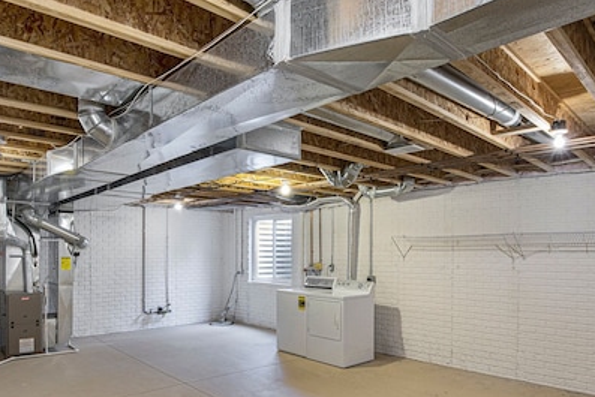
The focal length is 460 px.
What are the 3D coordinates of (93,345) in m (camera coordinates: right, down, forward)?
(-2.82, 2.05, 6.28)

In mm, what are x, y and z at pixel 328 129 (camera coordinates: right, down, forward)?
(216, -456, 3162)

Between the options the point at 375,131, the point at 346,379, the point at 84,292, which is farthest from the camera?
the point at 84,292

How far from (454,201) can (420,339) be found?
1.71 meters

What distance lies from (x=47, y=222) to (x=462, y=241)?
522cm

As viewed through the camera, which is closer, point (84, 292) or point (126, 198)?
point (126, 198)

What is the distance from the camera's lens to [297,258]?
283 inches

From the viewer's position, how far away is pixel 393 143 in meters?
3.78

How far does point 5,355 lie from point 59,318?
75cm

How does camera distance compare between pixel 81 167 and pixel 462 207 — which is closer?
pixel 81 167

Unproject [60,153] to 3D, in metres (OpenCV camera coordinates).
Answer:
(-1.69, -0.31, 3.38)

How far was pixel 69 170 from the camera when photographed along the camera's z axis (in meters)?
3.34

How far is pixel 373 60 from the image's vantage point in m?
1.55

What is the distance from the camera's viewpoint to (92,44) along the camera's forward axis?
2.12 metres

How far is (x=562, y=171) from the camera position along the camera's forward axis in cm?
445

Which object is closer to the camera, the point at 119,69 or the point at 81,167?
the point at 119,69

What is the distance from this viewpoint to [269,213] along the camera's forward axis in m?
7.84

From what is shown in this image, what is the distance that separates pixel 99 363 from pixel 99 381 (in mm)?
801

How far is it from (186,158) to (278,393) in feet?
7.56

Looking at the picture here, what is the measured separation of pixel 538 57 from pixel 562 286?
2.84m

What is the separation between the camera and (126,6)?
1815 mm

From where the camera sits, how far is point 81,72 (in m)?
2.19

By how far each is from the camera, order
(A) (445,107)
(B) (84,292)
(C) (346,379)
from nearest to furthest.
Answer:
(A) (445,107)
(C) (346,379)
(B) (84,292)
